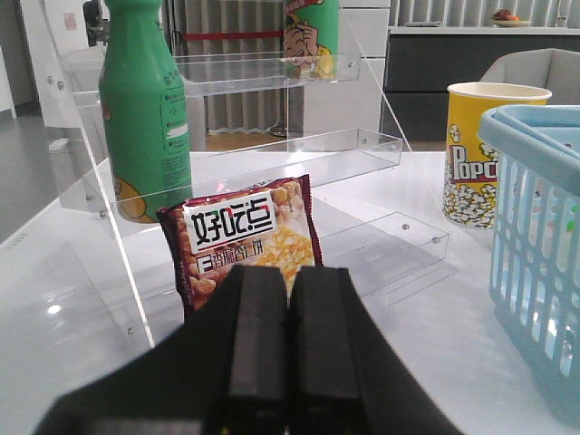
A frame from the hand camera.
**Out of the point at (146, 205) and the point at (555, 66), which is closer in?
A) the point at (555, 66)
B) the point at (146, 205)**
B

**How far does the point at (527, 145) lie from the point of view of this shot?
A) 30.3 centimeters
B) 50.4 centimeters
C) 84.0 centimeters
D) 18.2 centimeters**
A

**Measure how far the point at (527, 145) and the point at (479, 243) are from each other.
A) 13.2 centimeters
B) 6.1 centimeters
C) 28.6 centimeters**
C

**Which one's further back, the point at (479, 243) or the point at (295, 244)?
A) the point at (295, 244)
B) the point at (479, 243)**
B

